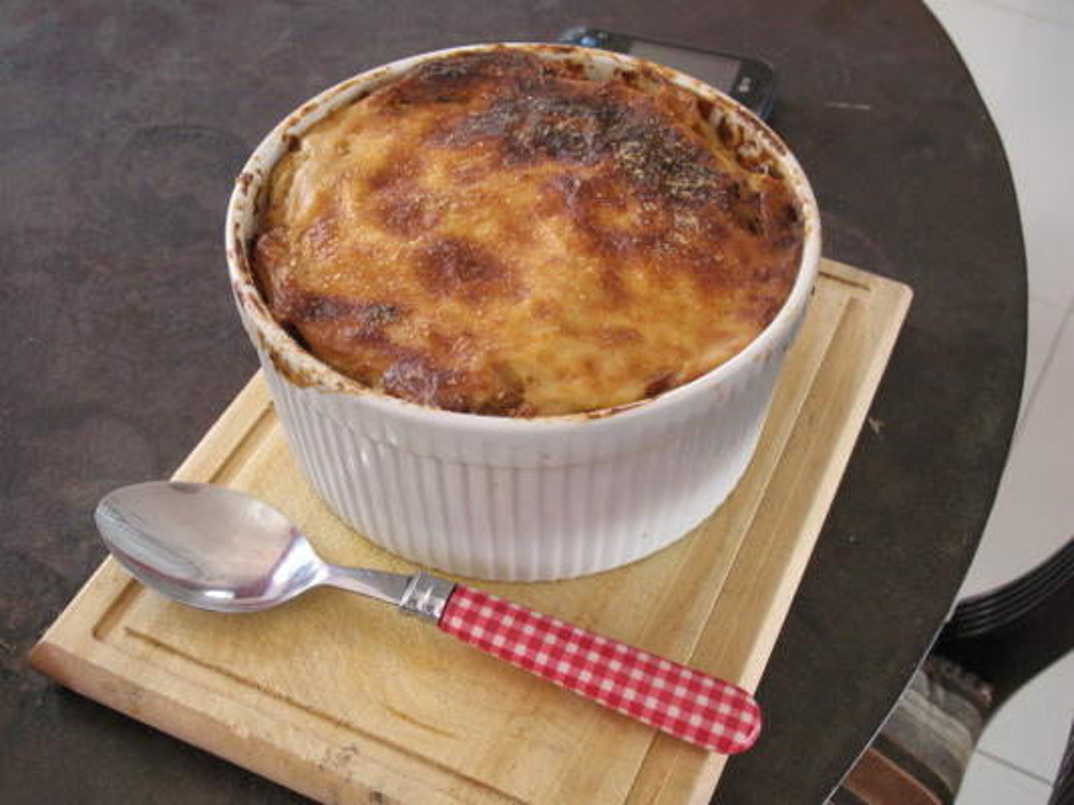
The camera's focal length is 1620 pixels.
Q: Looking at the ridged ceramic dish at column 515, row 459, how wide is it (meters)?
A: 0.156 meters
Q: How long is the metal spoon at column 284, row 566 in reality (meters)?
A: 0.209 meters
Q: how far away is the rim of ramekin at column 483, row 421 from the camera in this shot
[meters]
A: 0.447 meters
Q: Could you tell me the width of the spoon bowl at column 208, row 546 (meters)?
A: 0.037 meters
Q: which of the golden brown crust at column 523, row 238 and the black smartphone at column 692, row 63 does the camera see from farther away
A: the black smartphone
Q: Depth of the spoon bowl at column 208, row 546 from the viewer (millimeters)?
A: 502 millimeters
